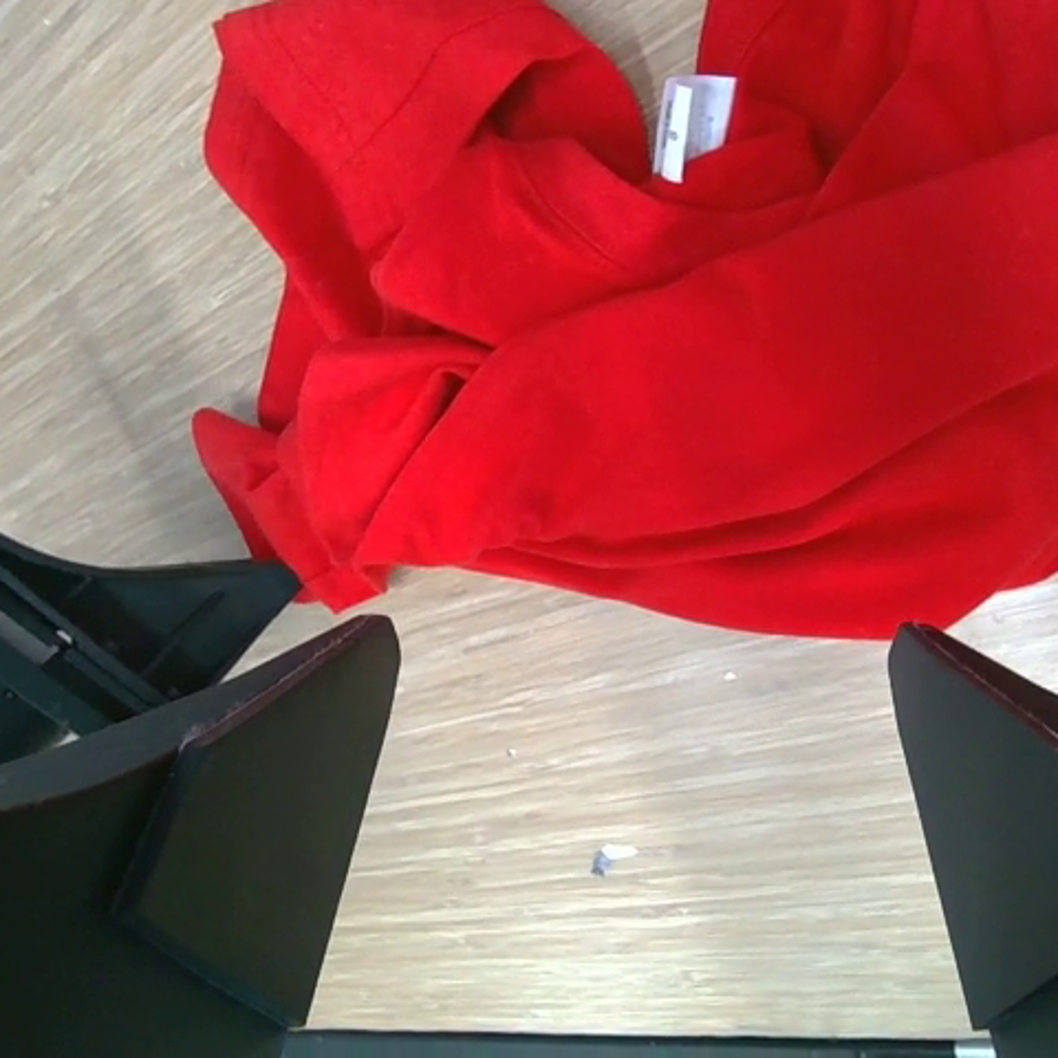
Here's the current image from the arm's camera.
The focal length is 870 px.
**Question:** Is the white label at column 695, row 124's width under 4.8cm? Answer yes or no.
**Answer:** yes

